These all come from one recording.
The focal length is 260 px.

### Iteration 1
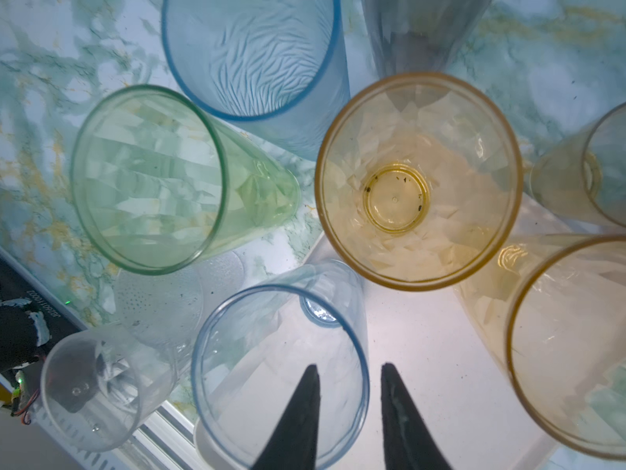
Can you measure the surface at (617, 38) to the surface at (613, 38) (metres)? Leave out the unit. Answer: 0.004
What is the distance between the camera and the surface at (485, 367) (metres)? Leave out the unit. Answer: 0.225
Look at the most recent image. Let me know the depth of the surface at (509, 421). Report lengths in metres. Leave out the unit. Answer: 0.222

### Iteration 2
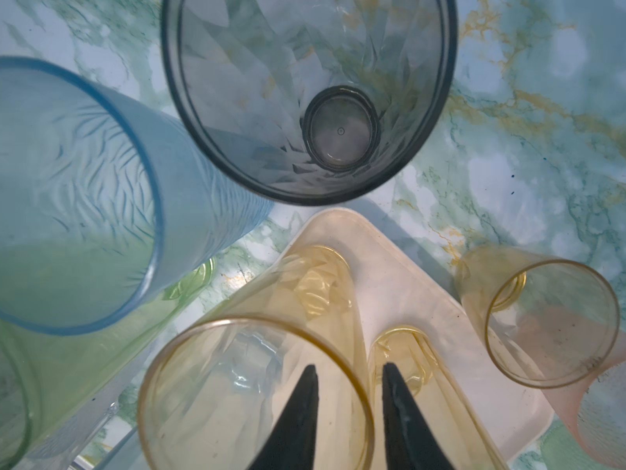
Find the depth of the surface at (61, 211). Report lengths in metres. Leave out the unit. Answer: 0.141
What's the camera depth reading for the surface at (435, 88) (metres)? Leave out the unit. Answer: 0.070

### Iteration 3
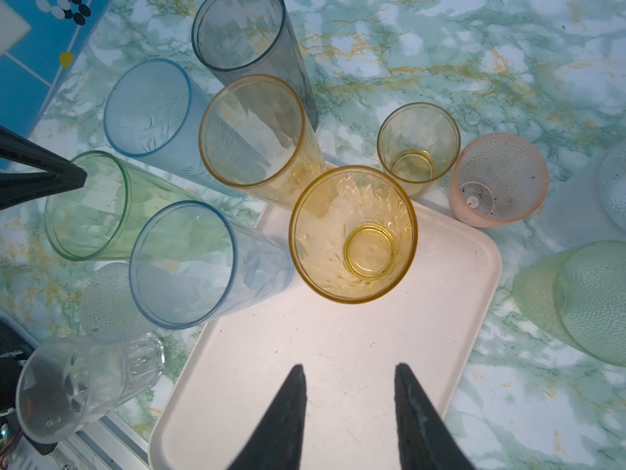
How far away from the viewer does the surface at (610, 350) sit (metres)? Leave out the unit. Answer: 0.147
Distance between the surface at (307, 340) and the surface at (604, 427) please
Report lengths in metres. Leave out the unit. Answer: 0.292
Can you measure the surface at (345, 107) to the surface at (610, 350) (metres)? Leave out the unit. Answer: 0.331
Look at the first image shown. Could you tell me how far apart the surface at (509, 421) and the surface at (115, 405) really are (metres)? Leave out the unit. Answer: 0.327

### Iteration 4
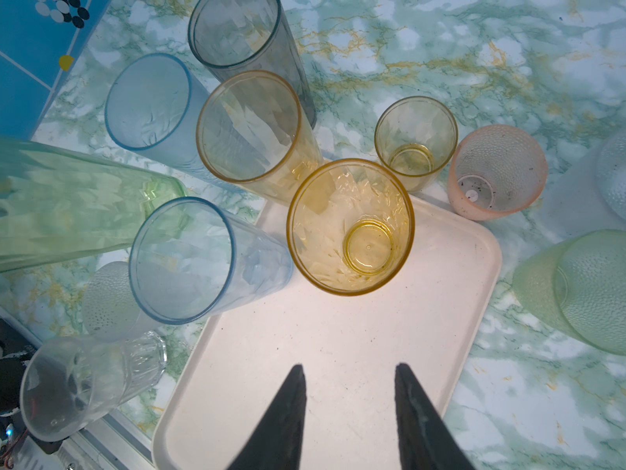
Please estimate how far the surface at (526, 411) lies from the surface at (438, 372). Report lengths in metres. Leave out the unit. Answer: 0.086
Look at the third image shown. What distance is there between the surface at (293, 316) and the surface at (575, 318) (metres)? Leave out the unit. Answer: 0.254
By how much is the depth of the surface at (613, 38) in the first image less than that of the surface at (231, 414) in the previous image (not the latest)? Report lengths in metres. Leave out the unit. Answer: 0.136
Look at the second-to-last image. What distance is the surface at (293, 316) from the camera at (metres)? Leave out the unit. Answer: 0.313
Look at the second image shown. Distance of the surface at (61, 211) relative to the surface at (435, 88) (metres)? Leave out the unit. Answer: 0.170
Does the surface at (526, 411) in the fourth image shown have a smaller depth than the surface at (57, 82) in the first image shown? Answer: yep
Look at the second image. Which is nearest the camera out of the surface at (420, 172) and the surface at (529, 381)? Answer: surface at (529, 381)
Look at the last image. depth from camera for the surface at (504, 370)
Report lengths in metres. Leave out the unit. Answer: 0.240
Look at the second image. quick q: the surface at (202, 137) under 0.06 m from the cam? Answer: nope
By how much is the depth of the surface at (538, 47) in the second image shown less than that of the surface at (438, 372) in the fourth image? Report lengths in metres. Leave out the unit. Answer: 0.087
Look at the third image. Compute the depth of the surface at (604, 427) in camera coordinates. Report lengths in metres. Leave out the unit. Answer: 0.211
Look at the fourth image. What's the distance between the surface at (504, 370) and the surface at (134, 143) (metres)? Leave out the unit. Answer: 0.407
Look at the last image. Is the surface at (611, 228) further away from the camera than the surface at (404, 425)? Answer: yep
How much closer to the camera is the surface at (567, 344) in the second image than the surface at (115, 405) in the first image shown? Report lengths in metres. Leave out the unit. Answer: 0.075
